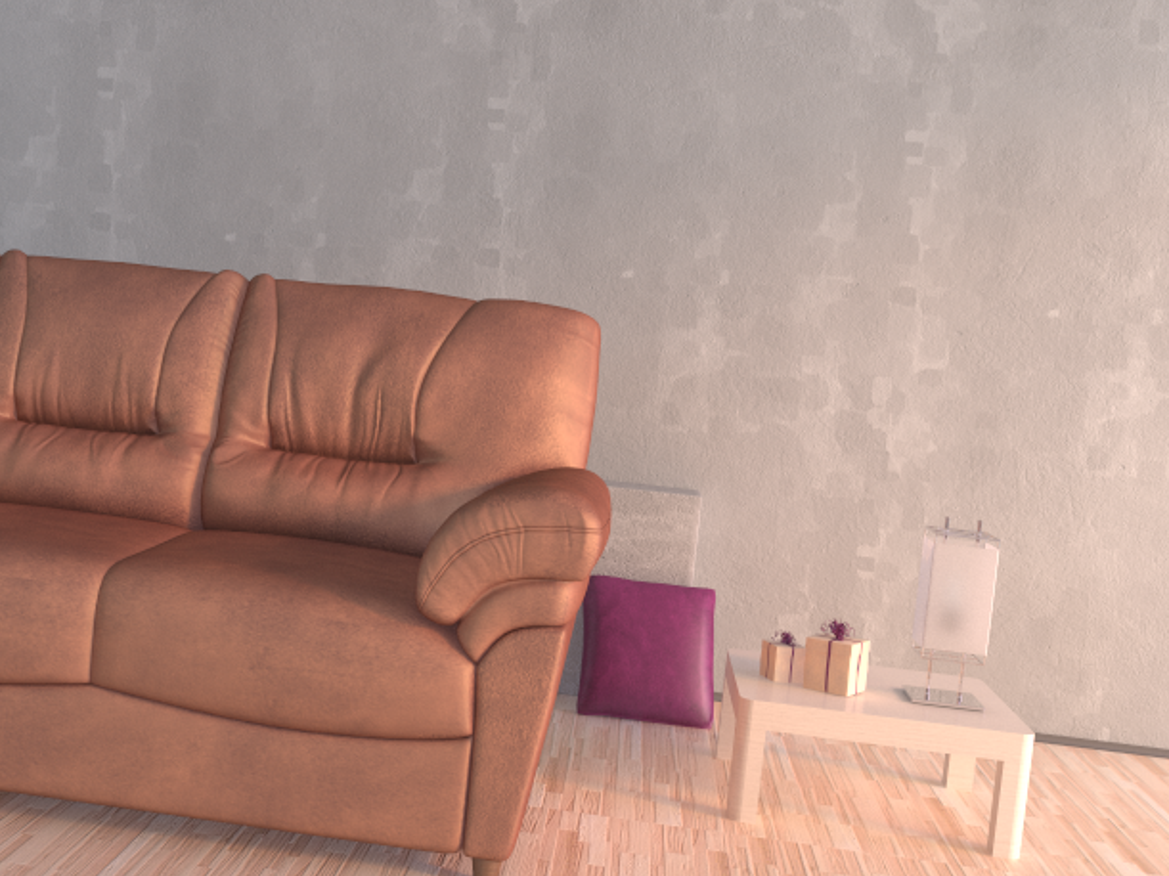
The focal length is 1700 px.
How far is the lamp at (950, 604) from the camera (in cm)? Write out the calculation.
Endpoints: (978, 523), (957, 707)
True size ≈ 37.3 cm
Size in the image = sqrt((978 - 957)^2 + (707 - 523)^2) = 185 px
Distance = focal length * true size / size in the image = 1700 * 37.3 / 185 = 342.8 cm
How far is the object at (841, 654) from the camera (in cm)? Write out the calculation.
Endpoints: (839, 621), (840, 696)
True size ≈ 15.2 cm
Size in the image = sqrt((840 - 839)^2 + (696 - 621)^2) = 75 px
Distance = focal length * true size / size in the image = 1700 * 15.2 / 75 = 344.5 cm
